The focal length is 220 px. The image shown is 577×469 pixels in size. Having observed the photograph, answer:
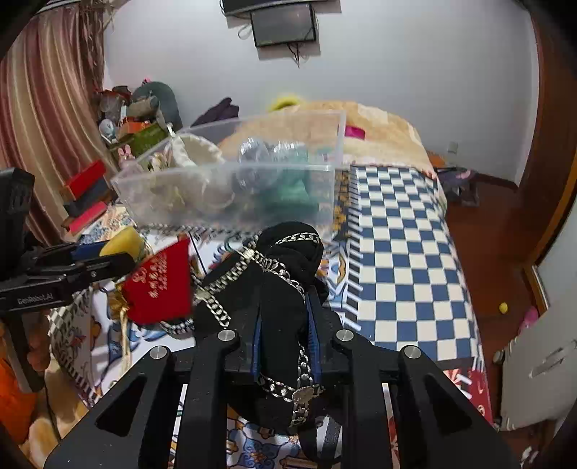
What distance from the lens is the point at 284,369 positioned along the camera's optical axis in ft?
0.275

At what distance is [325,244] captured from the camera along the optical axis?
0.614 ft

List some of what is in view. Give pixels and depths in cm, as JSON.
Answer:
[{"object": "bin", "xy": [234, 188], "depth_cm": 17.1}]

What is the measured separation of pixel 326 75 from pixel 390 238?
148.3 cm

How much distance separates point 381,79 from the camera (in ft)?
3.573

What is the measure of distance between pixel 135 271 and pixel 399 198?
0.267m

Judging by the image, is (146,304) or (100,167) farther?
(100,167)

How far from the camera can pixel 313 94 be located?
1.288m

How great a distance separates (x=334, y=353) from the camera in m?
0.070

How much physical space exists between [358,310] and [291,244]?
0.064 m

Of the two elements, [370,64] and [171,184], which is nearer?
[171,184]

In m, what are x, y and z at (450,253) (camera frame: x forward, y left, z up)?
(0.154, -0.148, -0.012)

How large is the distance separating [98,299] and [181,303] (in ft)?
0.443

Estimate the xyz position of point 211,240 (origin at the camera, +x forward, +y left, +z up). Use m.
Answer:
(0.214, 0.070, -0.001)

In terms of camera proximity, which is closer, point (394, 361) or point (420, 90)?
point (394, 361)

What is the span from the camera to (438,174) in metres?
1.083

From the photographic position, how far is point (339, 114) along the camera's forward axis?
0.773 feet

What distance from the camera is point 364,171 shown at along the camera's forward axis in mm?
263
